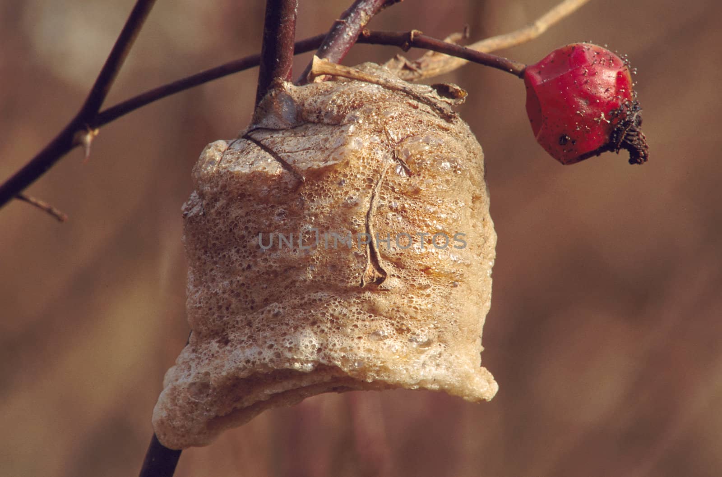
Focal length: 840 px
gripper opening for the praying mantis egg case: 26mm.
